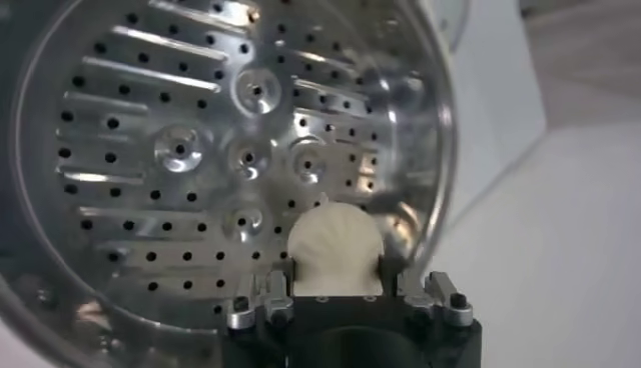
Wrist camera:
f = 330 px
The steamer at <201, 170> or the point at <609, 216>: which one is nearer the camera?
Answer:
steamer at <201, 170>
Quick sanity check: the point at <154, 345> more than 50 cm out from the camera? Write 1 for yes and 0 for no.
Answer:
0
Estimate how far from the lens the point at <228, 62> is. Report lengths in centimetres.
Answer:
24.4
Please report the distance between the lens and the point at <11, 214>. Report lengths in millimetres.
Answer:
191
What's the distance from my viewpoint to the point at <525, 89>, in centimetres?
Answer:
60.8
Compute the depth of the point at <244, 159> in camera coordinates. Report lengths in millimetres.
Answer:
259
